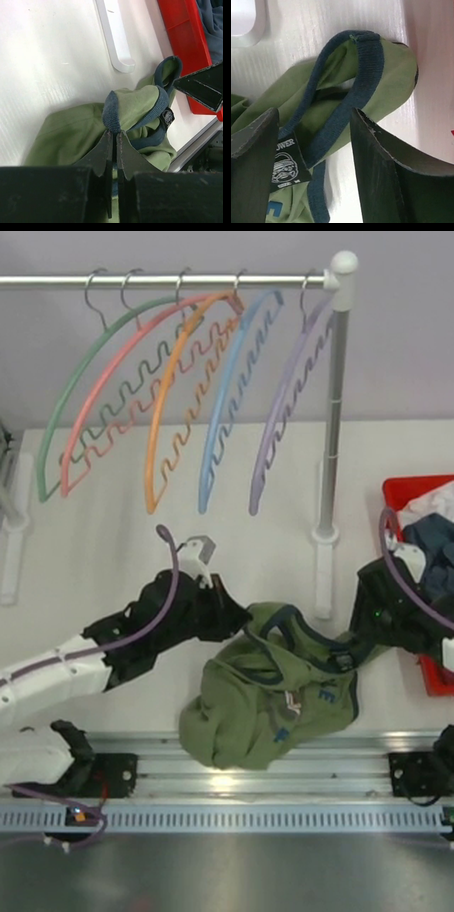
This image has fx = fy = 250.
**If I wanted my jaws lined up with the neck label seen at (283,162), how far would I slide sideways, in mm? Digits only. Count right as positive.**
-22

